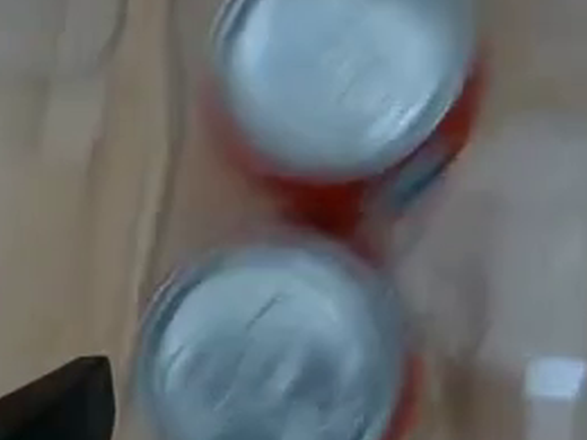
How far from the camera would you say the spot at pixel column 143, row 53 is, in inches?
Around 11.8 inches
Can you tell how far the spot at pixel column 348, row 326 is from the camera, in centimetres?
Around 17.3 centimetres
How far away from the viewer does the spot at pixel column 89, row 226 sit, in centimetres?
Around 29.1 centimetres
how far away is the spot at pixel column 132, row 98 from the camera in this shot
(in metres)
Around 0.298 metres
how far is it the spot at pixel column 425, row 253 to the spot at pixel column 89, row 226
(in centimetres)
Around 13.2 centimetres
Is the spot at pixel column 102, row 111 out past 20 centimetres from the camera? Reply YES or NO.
YES
